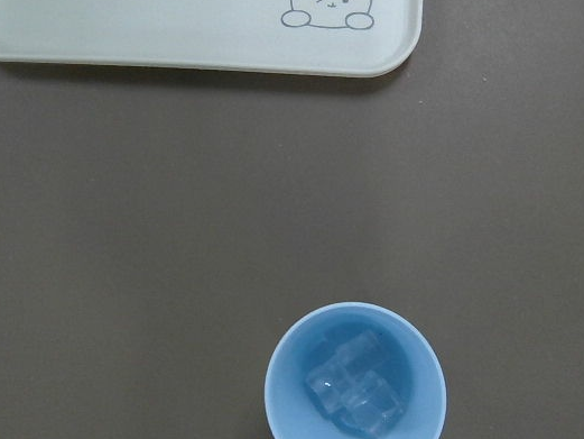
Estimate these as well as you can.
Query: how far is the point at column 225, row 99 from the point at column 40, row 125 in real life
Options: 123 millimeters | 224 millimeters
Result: 123 millimeters
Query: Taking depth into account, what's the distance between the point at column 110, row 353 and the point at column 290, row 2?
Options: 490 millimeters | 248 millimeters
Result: 248 millimeters
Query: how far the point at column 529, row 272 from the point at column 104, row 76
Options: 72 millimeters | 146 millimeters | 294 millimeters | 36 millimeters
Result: 294 millimeters
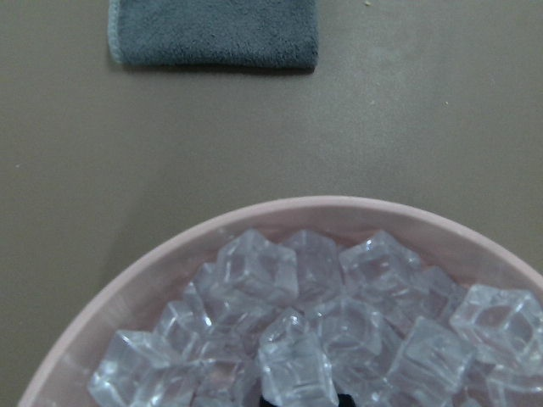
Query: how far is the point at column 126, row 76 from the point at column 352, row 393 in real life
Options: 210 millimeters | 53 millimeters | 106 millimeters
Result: 210 millimeters
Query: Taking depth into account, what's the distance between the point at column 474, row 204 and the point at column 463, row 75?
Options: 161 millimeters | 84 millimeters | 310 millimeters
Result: 84 millimeters
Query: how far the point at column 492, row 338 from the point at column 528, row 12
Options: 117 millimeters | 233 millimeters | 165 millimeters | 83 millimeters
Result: 233 millimeters
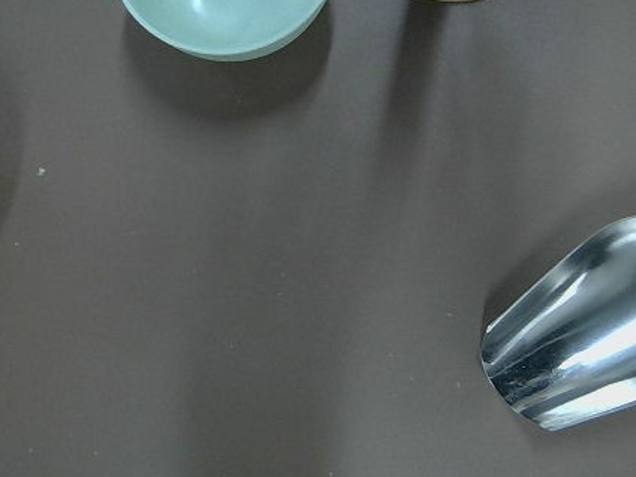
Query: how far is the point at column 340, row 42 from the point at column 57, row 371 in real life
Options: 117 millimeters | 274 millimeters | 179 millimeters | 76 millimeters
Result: 274 millimeters
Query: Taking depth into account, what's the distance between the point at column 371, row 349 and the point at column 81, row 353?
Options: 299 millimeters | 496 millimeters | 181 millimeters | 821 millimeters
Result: 181 millimeters
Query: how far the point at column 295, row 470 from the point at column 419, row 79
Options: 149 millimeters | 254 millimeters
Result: 254 millimeters
